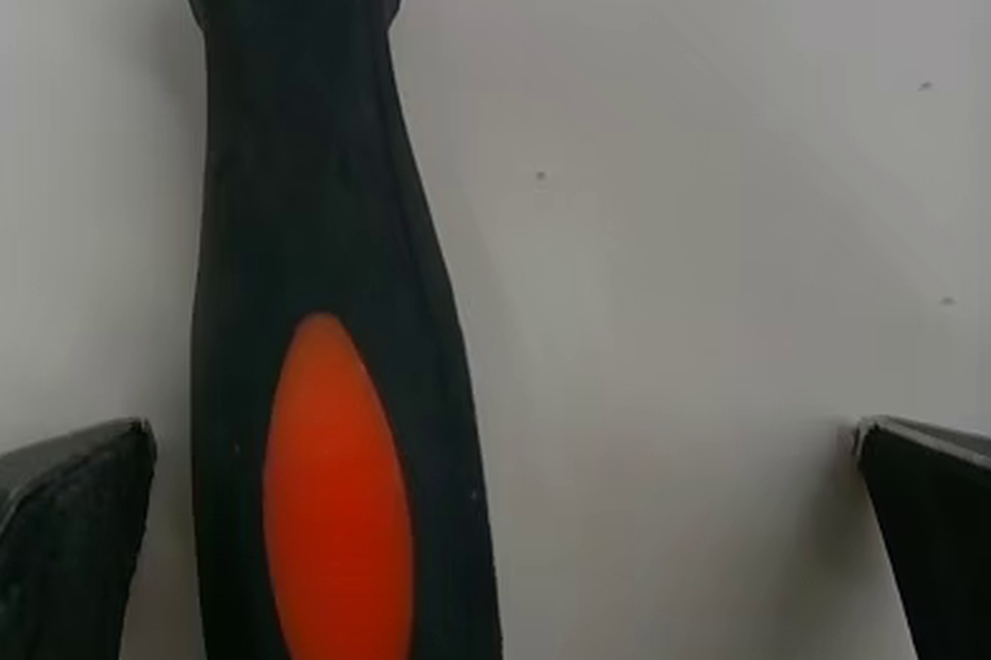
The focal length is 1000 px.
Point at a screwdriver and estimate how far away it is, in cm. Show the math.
Location: (347, 560)
Edge pixels: (194, 371), (463, 349)
Size in the image = sqrt((463 - 194)^2 + (371 - 349)^2) = 270 px
Real size: about 2.5 cm
Depth = focal length * real size / size in the image = 1000 * 2.5 / 270 = 9.3 cm
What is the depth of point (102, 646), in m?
0.082
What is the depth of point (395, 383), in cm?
8.9
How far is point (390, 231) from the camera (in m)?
0.092
